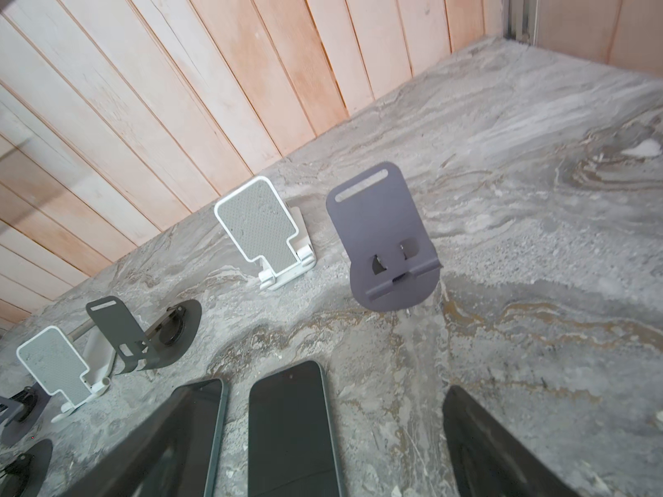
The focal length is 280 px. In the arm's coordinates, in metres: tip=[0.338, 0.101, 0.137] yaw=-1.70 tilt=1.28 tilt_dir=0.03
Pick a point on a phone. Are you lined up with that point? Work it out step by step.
Phone: at (293, 461)
Spot straight below the gripper: (408, 460)
Gap right in the picture ~ -0.078 m
Gap up in the picture ~ 0.005 m
Picture right, in the arm's axes = (cos(yaw), sin(yaw)) = (cos(-1.70), sin(-1.70)) = (-0.129, -0.992)
Picture up, in the arm's axes = (-sin(yaw), cos(yaw)) = (0.992, -0.129)
Move = gap right * picture right + gap up * picture up = -0.078 * (-0.129, -0.992) + 0.005 * (0.992, -0.129) = (0.015, 0.077) m
Goal = tip + move = (0.338, 0.101) + (0.015, 0.077) = (0.353, 0.178) m
Distance to move = sqrt(0.015**2 + 0.077**2) = 0.078 m
Lined up (within 0.02 m)? 0.078 >= 0.02, so no
